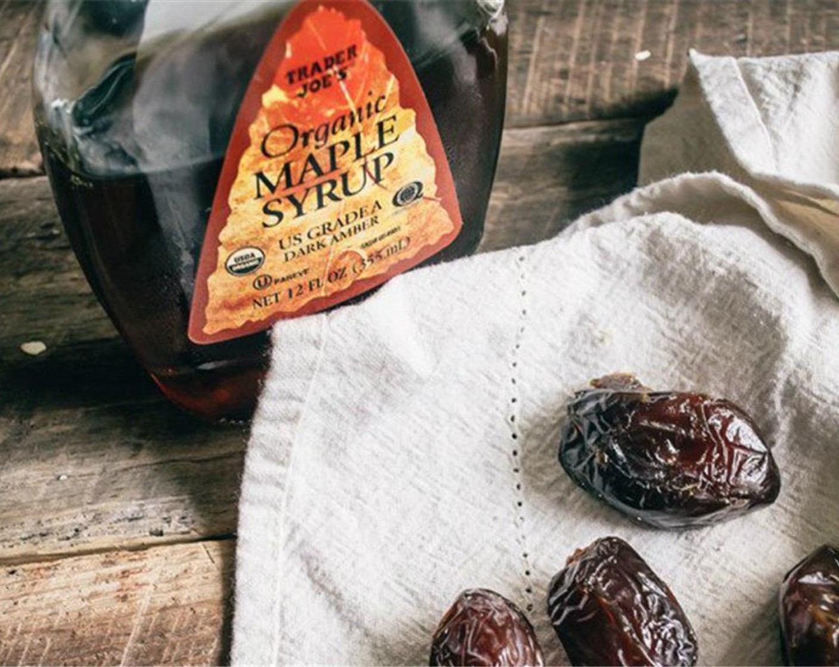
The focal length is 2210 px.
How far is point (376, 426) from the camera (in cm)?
44.9
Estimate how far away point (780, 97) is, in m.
0.49
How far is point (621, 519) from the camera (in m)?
0.44
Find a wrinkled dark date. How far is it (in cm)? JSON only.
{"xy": [666, 454], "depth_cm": 42.7}
